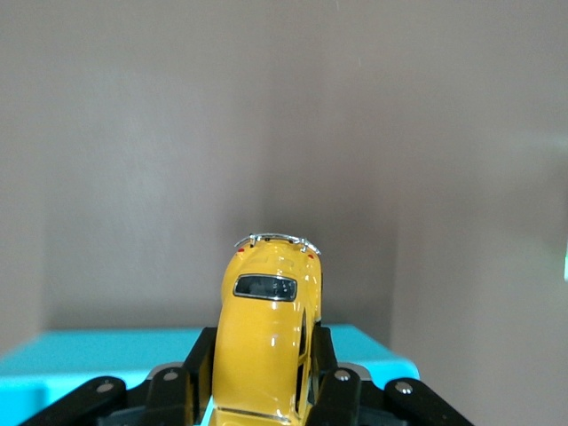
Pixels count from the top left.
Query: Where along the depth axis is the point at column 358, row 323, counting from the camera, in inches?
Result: 13.8
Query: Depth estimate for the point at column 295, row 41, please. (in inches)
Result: 12.8
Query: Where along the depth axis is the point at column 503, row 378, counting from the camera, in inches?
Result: 15.2
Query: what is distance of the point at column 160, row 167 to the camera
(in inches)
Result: 12.2
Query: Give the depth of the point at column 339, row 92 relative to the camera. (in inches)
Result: 13.2
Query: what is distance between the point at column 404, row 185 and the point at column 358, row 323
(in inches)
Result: 5.9
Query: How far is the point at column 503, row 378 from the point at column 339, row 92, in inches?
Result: 14.4
